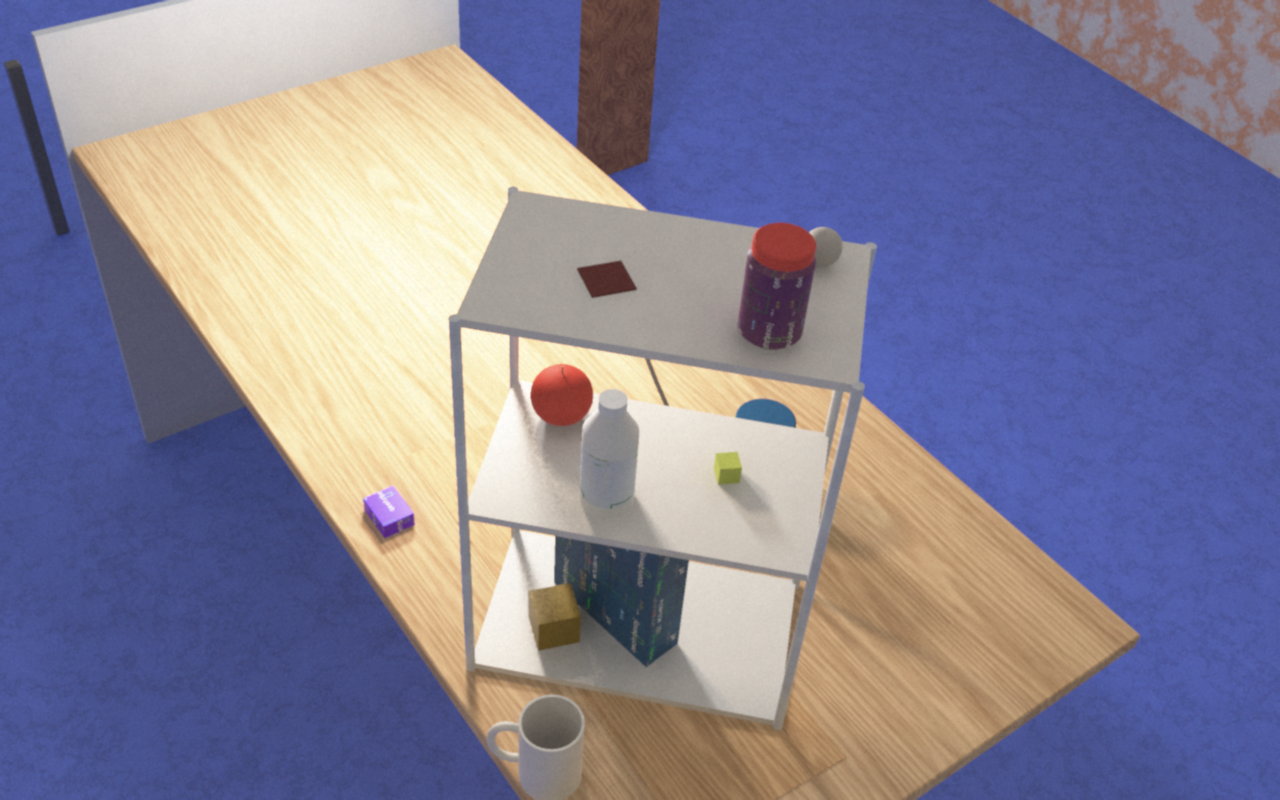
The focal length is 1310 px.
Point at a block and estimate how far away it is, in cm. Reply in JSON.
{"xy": [554, 616], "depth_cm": 159.1}
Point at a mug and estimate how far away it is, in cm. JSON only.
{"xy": [546, 732], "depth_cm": 150.9}
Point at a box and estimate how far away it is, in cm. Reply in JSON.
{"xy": [388, 511], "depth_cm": 175.1}
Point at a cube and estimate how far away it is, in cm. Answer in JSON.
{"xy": [727, 468], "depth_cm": 145.0}
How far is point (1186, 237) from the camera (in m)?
3.689
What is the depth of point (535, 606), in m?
1.601
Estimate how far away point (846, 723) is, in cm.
158.2
